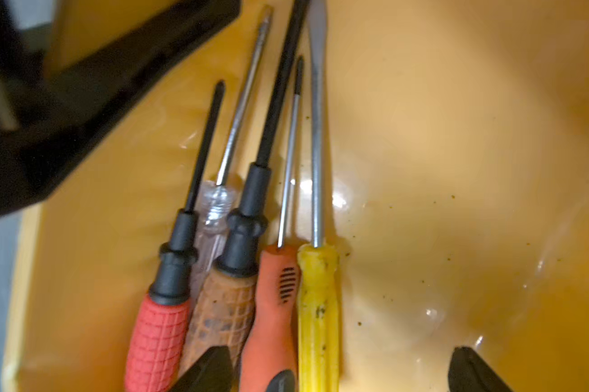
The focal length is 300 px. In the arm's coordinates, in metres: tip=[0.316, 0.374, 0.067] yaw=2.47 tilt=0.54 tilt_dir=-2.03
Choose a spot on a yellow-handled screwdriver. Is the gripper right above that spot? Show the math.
Yellow-handled screwdriver: at (317, 255)
Where the gripper would land: (340, 328)
Offset right in the image ≈ -0.009 m
Offset up in the image ≈ 0.027 m
Image right, in the arm's axes = (cos(yaw), sin(yaw)) = (cos(2.47), sin(2.47)) = (-0.783, 0.622)
Image up, in the arm's axes = (-sin(yaw), cos(yaw)) = (-0.622, -0.783)
Move = offset right × image right + offset up × image up = -0.009 × (-0.783, 0.622) + 0.027 × (-0.622, -0.783) = (-0.010, -0.027) m
New position = tip + move = (0.316, 0.374) + (-0.010, -0.027) = (0.306, 0.347) m
Length of the move = √((-0.010)² + (-0.027)²) = 0.029 m
Lined up (within 0.02 m)? 0.029 ≥ 0.02, so no
